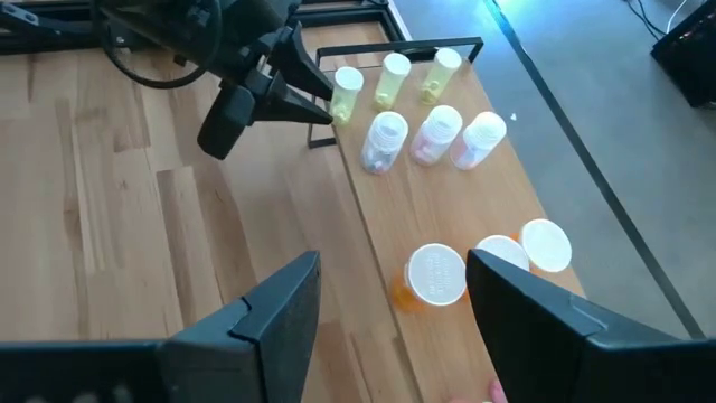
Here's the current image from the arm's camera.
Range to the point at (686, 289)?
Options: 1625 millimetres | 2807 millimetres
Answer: 1625 millimetres
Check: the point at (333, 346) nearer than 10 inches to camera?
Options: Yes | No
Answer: No
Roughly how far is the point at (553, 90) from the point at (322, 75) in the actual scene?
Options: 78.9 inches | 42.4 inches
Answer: 78.9 inches
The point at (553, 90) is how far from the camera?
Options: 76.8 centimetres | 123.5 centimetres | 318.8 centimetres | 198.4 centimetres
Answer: 198.4 centimetres
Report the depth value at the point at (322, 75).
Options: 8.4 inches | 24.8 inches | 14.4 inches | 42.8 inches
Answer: 14.4 inches
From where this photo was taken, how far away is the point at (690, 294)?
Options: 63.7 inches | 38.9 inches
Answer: 63.7 inches
